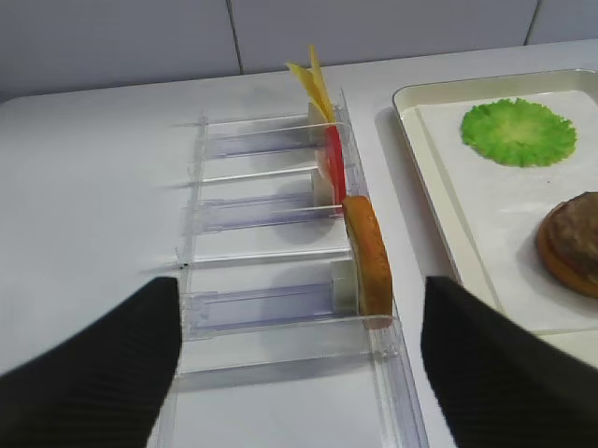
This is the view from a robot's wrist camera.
Q: Measure the sideways offset of the tray located at (491,205) from the jaws. Tell me briefly.
A: Should be 18.3 cm to the right.
Q: What depth does the camera see the tray located at (491,205) at? Tell me briefly.
A: Roughly 43.7 cm from the viewpoint.
